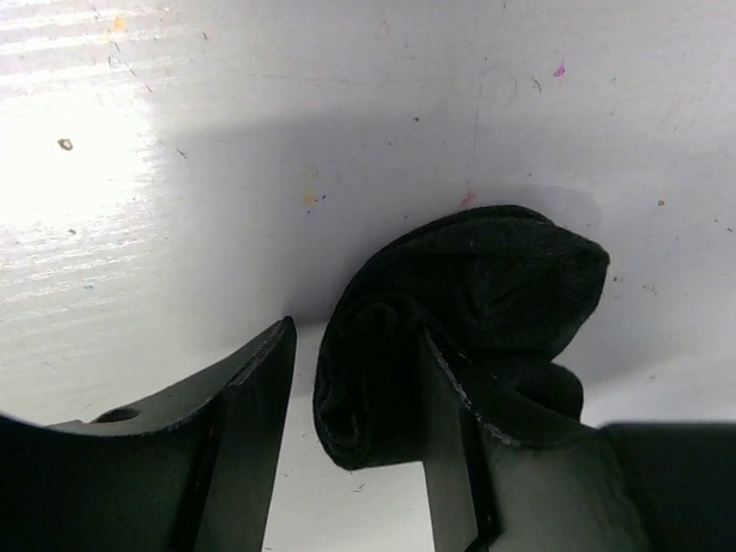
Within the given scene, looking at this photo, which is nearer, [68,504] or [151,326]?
[68,504]

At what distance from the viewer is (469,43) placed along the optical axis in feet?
0.382

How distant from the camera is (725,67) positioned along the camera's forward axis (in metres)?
0.137

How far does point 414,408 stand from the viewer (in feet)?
0.489

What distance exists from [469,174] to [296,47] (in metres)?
0.059

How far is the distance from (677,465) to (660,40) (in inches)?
5.27

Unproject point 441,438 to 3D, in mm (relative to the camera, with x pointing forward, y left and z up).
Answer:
(95, -15, -32)

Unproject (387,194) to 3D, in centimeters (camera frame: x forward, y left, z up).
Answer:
(13.5, -0.5, 2.3)

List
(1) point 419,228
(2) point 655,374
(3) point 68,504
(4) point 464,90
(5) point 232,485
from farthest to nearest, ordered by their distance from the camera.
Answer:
1. (2) point 655,374
2. (1) point 419,228
3. (4) point 464,90
4. (5) point 232,485
5. (3) point 68,504

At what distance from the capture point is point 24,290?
12.6 centimetres

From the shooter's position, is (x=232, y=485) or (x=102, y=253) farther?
(x=102, y=253)

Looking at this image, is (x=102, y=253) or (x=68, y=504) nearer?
(x=68, y=504)

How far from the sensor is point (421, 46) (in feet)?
0.375

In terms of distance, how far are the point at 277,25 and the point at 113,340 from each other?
0.099 meters

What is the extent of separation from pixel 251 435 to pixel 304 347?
0.057 meters

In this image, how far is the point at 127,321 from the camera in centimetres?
13.9

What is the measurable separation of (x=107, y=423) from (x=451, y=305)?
0.323 feet

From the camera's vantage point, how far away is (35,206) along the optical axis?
11.4 cm

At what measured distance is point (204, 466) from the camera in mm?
76

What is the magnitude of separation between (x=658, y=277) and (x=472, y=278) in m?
0.092

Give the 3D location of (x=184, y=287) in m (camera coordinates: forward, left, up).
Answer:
(0.137, 0.052, -0.003)

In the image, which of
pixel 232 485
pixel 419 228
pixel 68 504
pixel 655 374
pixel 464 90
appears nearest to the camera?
pixel 68 504

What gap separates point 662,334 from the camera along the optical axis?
0.205 metres
